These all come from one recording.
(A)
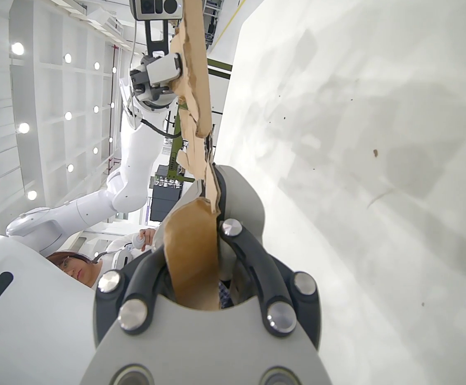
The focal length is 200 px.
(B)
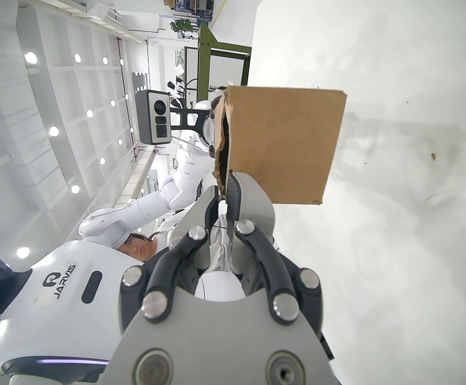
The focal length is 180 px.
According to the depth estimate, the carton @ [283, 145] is 0.12 metres from the camera.
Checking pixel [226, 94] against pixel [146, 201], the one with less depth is pixel [226, 94].
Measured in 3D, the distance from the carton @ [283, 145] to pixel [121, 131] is 5.62 metres.
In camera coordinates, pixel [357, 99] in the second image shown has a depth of 0.22 metres.
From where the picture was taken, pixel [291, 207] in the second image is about 0.38 metres away.
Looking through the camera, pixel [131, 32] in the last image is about 3.94 metres away.
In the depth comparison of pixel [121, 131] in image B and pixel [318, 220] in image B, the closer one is pixel [318, 220] in image B.
